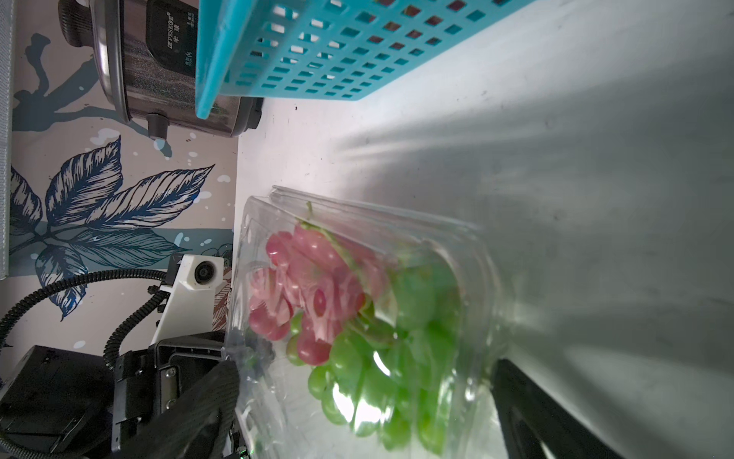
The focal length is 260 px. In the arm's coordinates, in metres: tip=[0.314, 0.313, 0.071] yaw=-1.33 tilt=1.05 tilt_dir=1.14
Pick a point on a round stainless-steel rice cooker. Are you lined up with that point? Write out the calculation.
Round stainless-steel rice cooker: pixel (119, 75)
Going straight down, the gripper lands at: (458, 344)
Error right in the picture ≈ -0.319 m
Error up in the picture ≈ 0.234 m
Picture right, in the arm's axes = (cos(yaw), sin(yaw)) = (cos(-1.33), sin(-1.33)) = (0.238, -0.971)
Picture up, in the arm's axes = (-sin(yaw), cos(yaw)) = (0.971, 0.238)
Move = error right * picture right + error up * picture up = -0.319 * (0.238, -0.971) + 0.234 * (0.971, 0.238) = (0.151, 0.365) m
New position = tip + move = (0.314, 0.313) + (0.151, 0.365) = (0.465, 0.678) m
Length of the move = sqrt(0.151^2 + 0.365^2) = 0.395 m
Lined up (within 0.02 m)? 0.395 >= 0.02, so no
